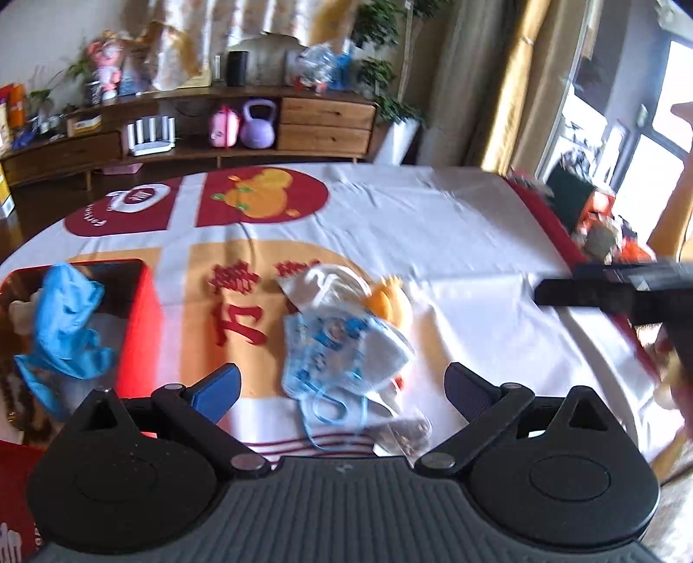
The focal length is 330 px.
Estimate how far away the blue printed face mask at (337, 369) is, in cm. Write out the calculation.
Actual size: about 10.9 cm
Edge pixels: (282, 379), (413, 357)
Size in the image = sqrt((413 - 282)^2 + (379 - 357)^2) = 133 px
Distance = focal length * actual size / size in the image = 330 * 10.9 / 133 = 27.0 cm
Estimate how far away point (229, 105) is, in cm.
145.4
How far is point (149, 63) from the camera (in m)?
1.18
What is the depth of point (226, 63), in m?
1.38
